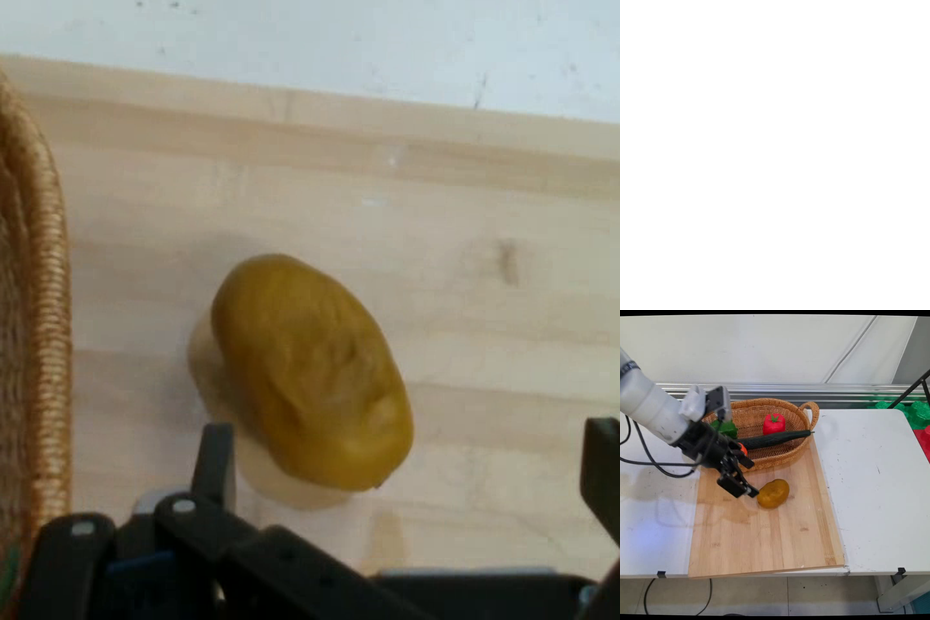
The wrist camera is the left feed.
> I'm curious how wide the potato near (311,372) is. Report lengths in cm.
Probably around 5.1 centimeters.
> What's the z-distance of the potato near (311,372) from the camera in cm?
Its depth is about 25.7 centimeters.
> Compute the real length of the potato near (311,372). Report lengths in cm.
Estimated 9.2 centimeters.
